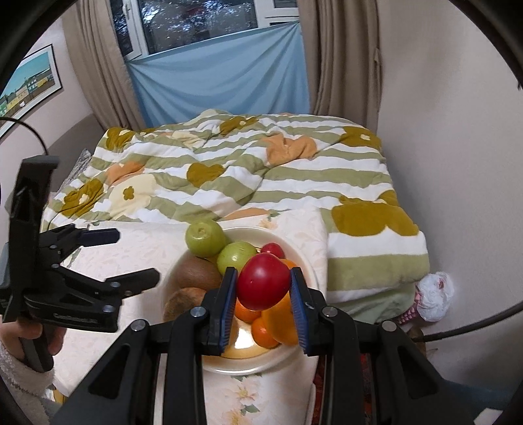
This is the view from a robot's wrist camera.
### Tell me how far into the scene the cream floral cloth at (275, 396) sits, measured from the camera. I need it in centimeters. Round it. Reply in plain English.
Relative to the camera, the cream floral cloth at (275, 396) sits at a depth of 17 cm.

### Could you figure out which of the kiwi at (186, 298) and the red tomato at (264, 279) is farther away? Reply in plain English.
Of the kiwi at (186, 298) and the red tomato at (264, 279), the camera is farther from the kiwi.

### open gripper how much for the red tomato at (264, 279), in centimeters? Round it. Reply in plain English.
The width of the red tomato at (264, 279) is 3 cm.

